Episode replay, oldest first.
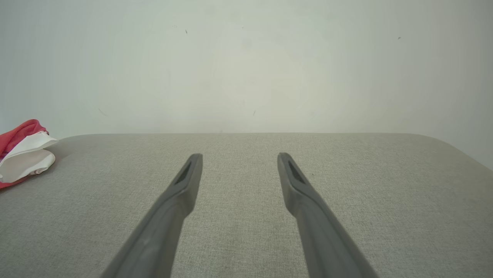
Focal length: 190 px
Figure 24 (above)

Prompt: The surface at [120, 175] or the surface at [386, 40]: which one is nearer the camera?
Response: The surface at [120, 175].

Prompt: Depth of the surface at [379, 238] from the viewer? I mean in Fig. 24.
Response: Approx. 0.197 m.

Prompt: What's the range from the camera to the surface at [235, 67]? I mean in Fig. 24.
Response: Approx. 0.547 m.

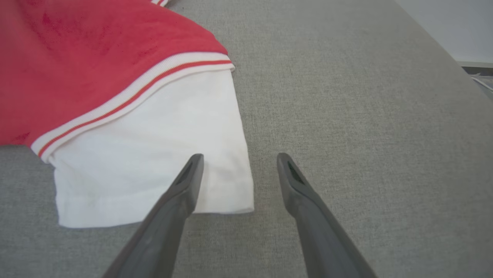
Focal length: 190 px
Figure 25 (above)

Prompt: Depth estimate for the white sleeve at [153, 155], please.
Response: Approx. 0.120 m.

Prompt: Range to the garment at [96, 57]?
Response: Approx. 0.154 m.

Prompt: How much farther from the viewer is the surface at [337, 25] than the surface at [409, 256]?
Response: Approx. 0.104 m.

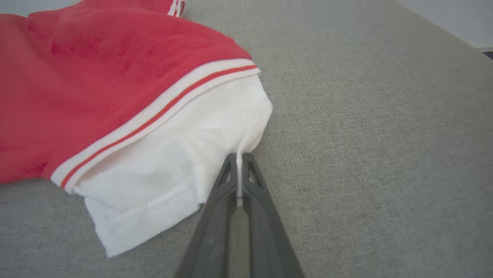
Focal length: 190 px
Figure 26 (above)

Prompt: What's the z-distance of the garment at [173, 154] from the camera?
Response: Approx. 0.106 m.

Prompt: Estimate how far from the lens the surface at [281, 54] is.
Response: Approx. 0.173 m.

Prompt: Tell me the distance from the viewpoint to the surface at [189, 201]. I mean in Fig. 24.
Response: Approx. 0.084 m.

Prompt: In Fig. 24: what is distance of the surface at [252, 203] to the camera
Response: Approx. 0.249 m.

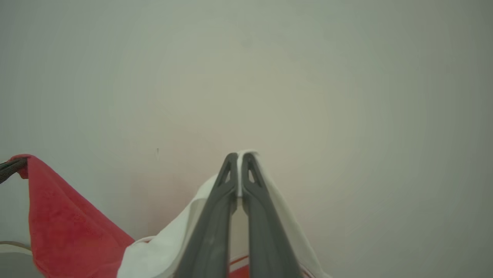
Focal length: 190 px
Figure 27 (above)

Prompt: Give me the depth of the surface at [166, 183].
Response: Approx. 0.323 m.

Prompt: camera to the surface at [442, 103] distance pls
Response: Approx. 0.249 m.

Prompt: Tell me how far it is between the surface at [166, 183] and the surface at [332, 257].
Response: Approx. 0.318 m.

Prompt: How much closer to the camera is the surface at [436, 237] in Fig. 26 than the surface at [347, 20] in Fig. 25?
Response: 0.125 m.

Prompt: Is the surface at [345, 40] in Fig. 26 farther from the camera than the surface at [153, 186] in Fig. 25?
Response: Yes.

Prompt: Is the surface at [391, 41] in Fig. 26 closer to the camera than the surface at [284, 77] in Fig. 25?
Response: No.

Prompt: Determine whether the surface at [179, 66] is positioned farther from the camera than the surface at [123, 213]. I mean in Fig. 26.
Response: Yes.

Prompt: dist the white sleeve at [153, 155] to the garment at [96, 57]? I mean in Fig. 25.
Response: Approx. 0.108 m.

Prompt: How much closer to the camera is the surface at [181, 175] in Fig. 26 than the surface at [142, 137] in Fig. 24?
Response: 0.362 m.

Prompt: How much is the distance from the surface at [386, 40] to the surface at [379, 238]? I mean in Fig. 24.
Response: Approx. 0.494 m.

